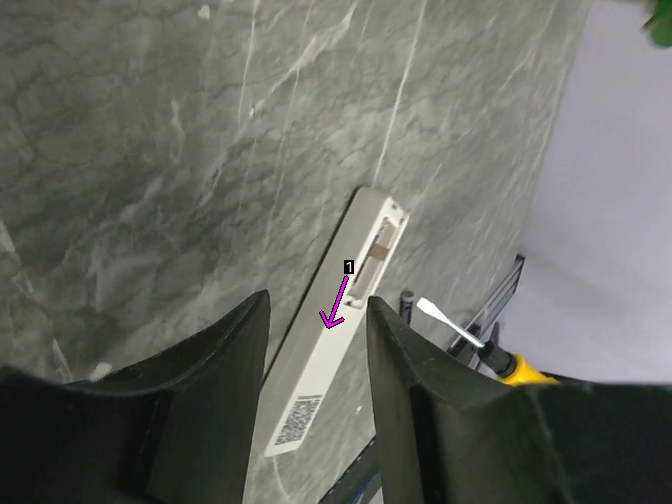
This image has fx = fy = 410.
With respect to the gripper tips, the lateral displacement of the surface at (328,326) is 2 millimetres right.
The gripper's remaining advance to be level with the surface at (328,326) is 24 millimetres.
